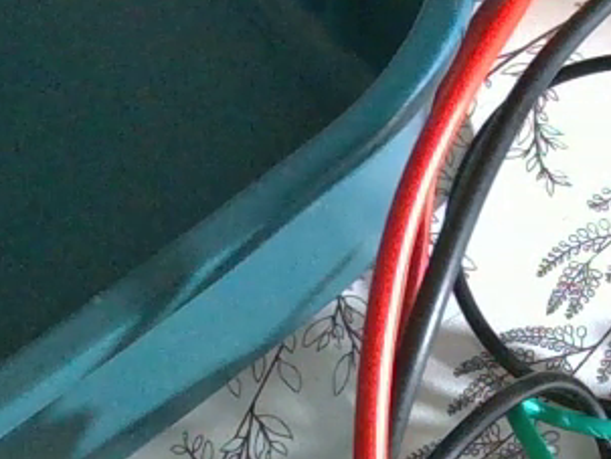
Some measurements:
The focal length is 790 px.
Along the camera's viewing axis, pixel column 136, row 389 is 11.2 cm out.
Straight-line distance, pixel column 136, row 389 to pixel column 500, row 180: 8.6 cm.
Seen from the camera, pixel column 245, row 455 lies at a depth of 14.5 cm.
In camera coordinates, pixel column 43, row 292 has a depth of 16.6 cm.
